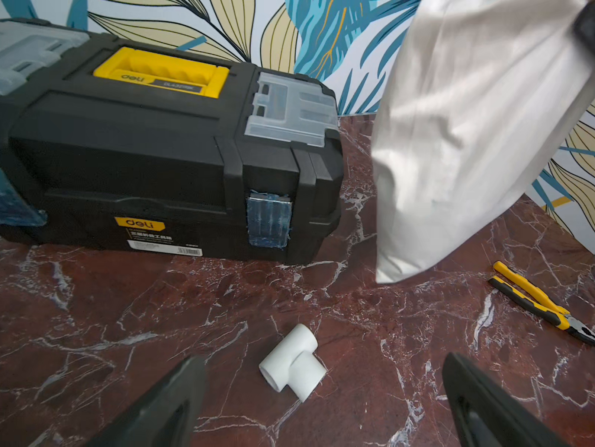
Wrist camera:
> The toolbox seen at <134, 146>: does the gripper go up or down in its camera picture to point straight at it?
A) down
B) up
B
> How far should you strafe to line up with the toolbox seen at <134, 146>?
A) 0.165m to the right
B) 0.165m to the left
B
> Robot self-check: advance 0.1m in gripper direction; still short of the toolbox seen at <134, 146>?
A) Yes
B) No
A
